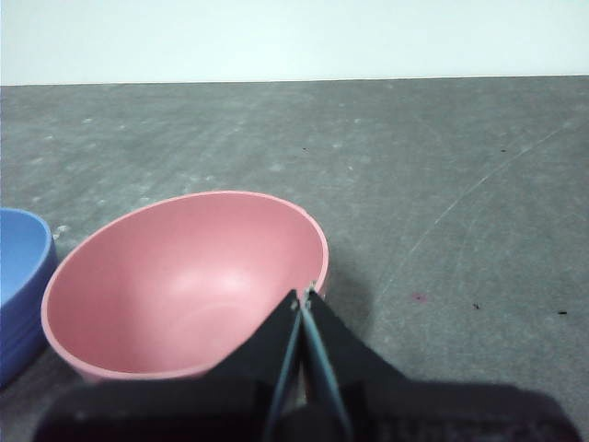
The red bowl @ (179, 282) has a depth from the camera of 11.5 in.
The spot at pixel (288, 187) has a depth from the camera of 17.1 in.
The spot at pixel (279, 231) has a depth from the camera of 10.9 in.
